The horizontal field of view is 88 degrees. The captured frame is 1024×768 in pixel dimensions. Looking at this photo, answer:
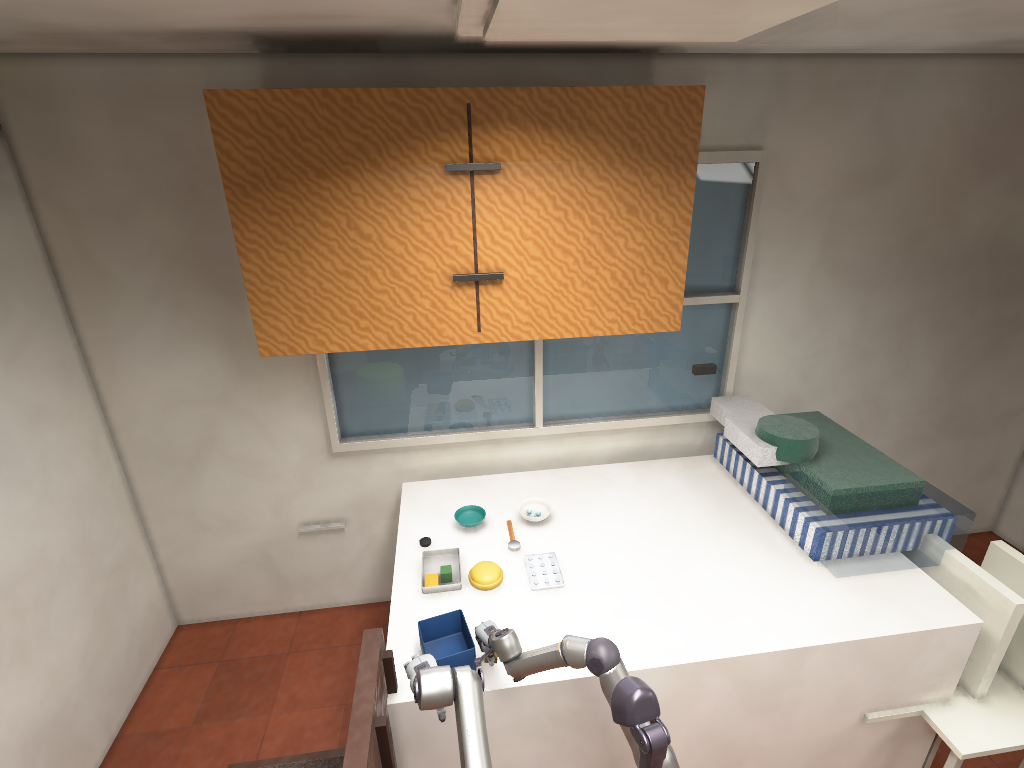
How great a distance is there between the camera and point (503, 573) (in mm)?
2210

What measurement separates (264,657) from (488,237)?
2.57m

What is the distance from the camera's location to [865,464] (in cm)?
240.5

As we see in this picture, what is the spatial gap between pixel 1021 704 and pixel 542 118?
9.493 feet

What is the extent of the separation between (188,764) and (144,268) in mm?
2240

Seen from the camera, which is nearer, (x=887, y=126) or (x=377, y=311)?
(x=377, y=311)

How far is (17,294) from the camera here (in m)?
2.13

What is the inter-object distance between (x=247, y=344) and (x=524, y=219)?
1488 millimetres

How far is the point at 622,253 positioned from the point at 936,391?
8.035ft

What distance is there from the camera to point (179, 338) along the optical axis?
8.239ft

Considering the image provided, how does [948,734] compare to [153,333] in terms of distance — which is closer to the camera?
[948,734]

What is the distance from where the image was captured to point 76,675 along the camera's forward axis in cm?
230.0

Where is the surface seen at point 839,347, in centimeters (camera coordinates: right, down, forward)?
(185.6, -20.7, 301.4)

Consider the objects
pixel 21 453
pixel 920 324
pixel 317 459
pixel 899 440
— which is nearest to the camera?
pixel 21 453

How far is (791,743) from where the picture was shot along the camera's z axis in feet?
6.75

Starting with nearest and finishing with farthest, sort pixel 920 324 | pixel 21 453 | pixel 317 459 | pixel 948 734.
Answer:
1. pixel 948 734
2. pixel 21 453
3. pixel 317 459
4. pixel 920 324

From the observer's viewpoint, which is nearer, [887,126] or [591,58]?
[591,58]

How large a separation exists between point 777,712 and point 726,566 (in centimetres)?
52.7

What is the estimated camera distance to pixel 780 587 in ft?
6.91

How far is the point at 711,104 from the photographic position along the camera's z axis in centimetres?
243.2

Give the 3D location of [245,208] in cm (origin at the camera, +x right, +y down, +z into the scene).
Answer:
(-95.4, -62.8, 190.5)

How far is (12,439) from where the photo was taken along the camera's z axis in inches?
80.91

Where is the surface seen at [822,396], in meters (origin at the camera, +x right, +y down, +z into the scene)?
(1.825, 0.073, 3.126)
